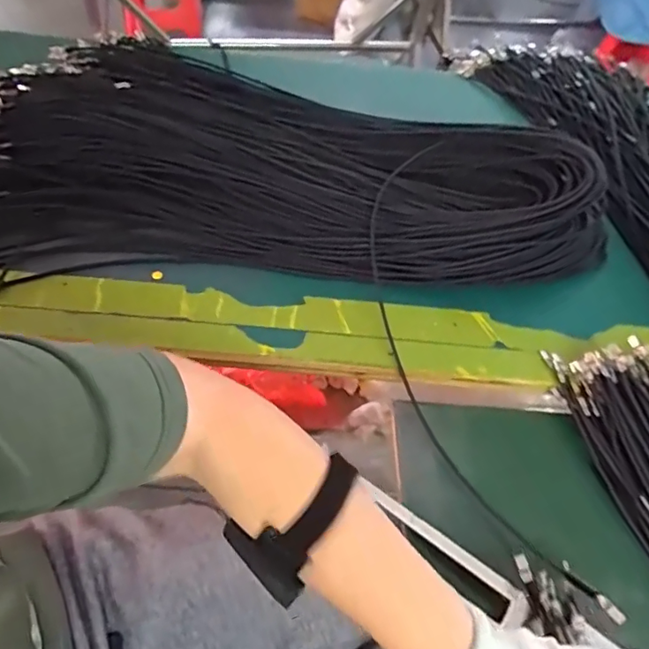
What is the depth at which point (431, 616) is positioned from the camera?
32.6cm

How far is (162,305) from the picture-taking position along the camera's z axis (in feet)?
1.698

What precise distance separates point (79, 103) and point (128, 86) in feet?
0.241

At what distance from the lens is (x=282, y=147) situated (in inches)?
25.07

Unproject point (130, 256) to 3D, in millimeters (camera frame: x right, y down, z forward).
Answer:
(-215, -75, 548)

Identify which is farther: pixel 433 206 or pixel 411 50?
pixel 411 50

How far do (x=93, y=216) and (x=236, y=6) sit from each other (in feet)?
7.509

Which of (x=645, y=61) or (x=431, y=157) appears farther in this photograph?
(x=645, y=61)

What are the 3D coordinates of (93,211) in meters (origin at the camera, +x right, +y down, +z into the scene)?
(-0.262, -0.128, 0.559)

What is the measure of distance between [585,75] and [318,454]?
80.5 cm

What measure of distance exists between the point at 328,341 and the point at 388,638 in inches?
10.66

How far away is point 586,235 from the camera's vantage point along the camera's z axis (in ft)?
1.894

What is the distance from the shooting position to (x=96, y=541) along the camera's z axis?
45.7 cm

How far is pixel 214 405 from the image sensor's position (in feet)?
1.054

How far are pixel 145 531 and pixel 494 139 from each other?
1.860 ft

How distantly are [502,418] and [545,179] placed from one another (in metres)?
0.280

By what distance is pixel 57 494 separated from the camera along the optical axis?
26.1 centimetres

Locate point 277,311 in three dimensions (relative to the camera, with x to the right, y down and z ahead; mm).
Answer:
(-51, -14, 540)

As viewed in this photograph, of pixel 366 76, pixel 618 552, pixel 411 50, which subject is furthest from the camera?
pixel 411 50

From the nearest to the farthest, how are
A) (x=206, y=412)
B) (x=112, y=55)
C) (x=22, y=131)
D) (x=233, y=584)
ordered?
1. (x=206, y=412)
2. (x=233, y=584)
3. (x=22, y=131)
4. (x=112, y=55)

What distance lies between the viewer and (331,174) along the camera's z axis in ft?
2.000

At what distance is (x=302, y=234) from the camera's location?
0.575 metres
